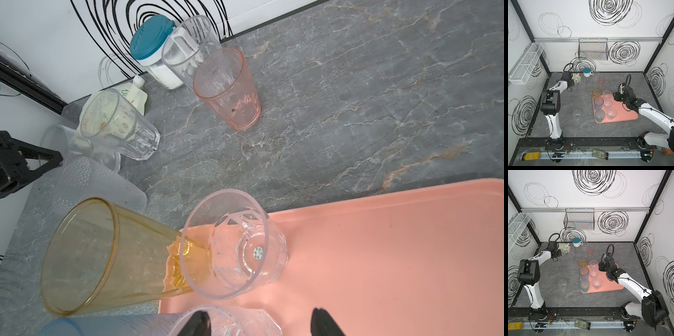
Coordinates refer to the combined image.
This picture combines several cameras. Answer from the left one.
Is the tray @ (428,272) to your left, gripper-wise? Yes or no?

no

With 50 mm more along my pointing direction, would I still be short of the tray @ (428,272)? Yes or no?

yes

